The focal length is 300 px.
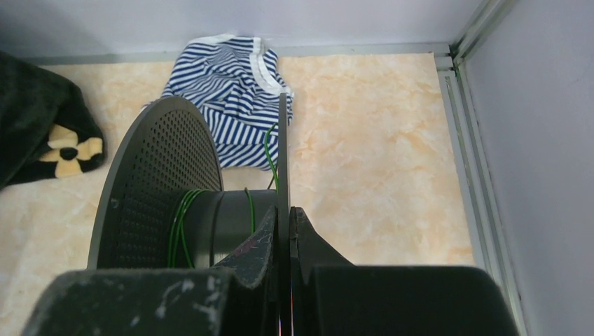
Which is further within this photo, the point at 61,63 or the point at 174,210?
the point at 61,63

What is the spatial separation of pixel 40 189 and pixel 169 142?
17.10 inches

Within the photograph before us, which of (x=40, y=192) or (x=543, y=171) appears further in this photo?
(x=40, y=192)

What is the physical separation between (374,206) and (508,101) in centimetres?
26.6

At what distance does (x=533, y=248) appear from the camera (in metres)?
0.430

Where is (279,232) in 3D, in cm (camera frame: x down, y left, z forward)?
(2.3, 0.7, 11.0)

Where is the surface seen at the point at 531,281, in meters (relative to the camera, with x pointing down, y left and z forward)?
(0.163, -0.342, 0.437)

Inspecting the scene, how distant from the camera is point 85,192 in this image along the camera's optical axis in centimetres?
45.0

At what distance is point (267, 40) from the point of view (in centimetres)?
52.8

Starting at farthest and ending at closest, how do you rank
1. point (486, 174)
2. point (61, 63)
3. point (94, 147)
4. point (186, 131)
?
point (61, 63)
point (486, 174)
point (94, 147)
point (186, 131)

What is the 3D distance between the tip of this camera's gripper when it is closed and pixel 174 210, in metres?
0.063

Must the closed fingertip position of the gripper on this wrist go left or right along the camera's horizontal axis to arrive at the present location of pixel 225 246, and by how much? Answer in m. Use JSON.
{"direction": "left", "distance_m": 0.034}

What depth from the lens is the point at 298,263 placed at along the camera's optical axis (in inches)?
3.12

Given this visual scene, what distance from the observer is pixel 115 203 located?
0.381 ft

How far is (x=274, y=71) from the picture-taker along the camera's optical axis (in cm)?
49.1

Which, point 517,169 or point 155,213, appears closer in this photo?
point 155,213

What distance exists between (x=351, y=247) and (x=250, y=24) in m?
0.390

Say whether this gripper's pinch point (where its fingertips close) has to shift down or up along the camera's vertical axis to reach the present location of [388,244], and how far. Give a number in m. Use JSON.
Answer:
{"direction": "down", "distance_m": 0.085}

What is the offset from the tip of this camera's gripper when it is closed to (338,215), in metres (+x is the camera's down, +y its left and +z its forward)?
(0.046, -0.064, 0.290)

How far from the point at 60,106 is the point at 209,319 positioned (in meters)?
0.562

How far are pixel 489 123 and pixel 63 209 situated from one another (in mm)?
688

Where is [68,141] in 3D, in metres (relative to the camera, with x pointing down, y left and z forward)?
(-0.043, 0.349, 0.458)

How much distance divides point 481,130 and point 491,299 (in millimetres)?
587

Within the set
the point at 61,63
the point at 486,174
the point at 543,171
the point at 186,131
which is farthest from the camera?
the point at 61,63

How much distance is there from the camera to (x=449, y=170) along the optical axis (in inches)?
18.09

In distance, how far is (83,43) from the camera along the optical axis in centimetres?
52.4

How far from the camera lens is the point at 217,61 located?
0.483 metres
